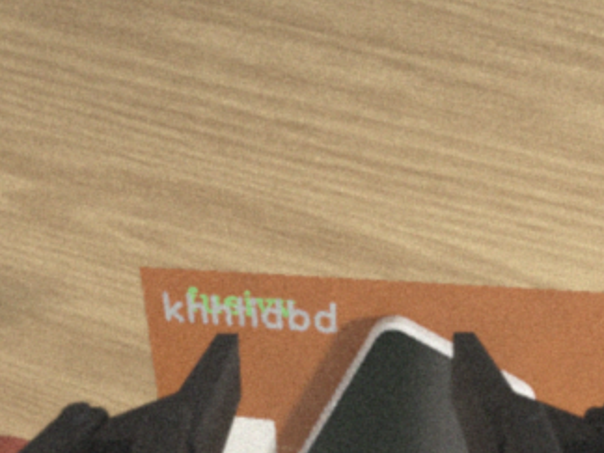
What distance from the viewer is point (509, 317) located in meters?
0.204

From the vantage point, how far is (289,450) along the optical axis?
0.823 ft

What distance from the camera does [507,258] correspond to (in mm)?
197

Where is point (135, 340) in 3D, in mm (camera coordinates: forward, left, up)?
(253, 74, -50)

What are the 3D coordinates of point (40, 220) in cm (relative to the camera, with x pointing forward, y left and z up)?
(24.5, 11.2, 0.3)

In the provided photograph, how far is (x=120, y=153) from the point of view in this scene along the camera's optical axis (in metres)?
0.224

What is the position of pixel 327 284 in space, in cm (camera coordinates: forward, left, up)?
(21.9, -1.0, -2.3)

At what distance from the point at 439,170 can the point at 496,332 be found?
0.221 ft

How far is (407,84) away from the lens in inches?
7.32

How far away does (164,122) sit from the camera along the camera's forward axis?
0.703ft

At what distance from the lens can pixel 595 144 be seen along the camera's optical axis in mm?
176

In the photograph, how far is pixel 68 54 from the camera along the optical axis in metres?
0.216

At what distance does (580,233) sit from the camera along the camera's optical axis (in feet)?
0.613
